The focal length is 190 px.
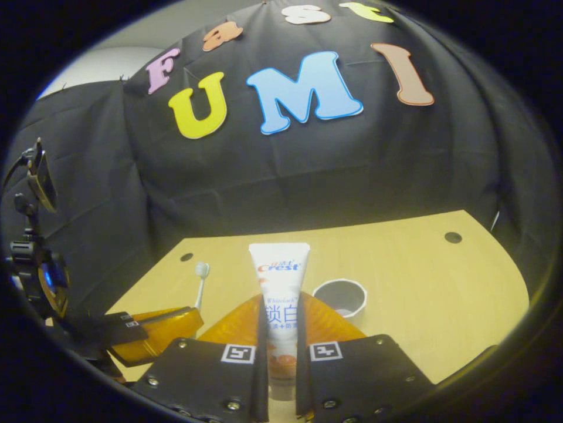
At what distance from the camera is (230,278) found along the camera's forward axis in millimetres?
432

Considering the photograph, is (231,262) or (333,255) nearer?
(333,255)

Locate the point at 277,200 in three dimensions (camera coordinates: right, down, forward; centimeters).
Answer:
(-1.3, -4.6, 67.3)

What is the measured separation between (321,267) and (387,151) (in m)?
0.432

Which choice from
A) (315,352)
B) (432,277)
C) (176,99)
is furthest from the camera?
(176,99)

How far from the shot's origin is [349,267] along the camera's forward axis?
0.380 metres

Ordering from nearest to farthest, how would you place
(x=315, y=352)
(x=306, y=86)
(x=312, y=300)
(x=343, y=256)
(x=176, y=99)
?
(x=315, y=352)
(x=312, y=300)
(x=343, y=256)
(x=306, y=86)
(x=176, y=99)

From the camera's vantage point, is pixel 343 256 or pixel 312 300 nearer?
pixel 312 300

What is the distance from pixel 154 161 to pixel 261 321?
101.3 cm

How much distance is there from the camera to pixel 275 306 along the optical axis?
11.7cm

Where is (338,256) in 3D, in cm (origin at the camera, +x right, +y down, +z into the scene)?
(13.7, 12.1, 42.4)

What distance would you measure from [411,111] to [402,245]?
1.511 feet

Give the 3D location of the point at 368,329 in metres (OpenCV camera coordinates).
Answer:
(0.140, 0.215, 0.223)

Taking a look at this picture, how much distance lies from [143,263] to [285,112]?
1.041 m

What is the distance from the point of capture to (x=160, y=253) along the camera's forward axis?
2.824 ft

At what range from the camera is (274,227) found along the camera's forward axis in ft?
2.373

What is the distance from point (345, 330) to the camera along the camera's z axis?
0.079 meters

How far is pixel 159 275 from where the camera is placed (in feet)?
1.613

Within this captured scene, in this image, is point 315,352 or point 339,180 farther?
point 339,180

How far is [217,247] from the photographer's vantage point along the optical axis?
0.597 m

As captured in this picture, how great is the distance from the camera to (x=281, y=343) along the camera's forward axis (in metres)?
0.097

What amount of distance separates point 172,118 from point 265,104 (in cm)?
47.3

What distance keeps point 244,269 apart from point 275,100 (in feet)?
1.986
